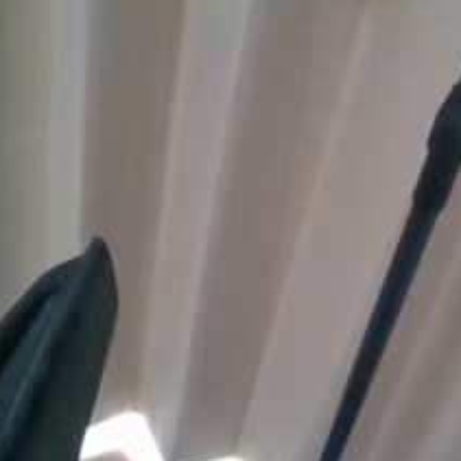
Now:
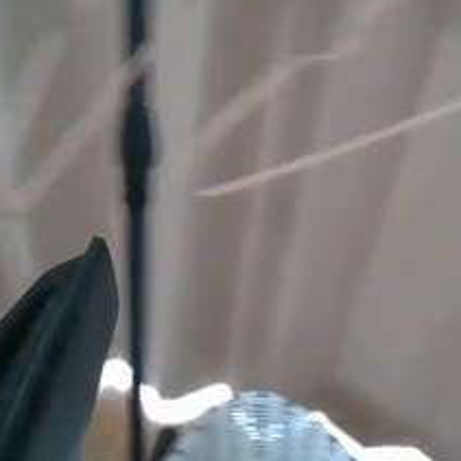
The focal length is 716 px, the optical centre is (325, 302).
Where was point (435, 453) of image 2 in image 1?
out of view
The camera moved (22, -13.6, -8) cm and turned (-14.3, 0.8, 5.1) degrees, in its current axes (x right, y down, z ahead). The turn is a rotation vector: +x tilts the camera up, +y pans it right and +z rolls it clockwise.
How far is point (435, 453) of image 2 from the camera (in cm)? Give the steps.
In image 1: out of view, so can't triangulate
Estimated depth ~ 129.2 cm
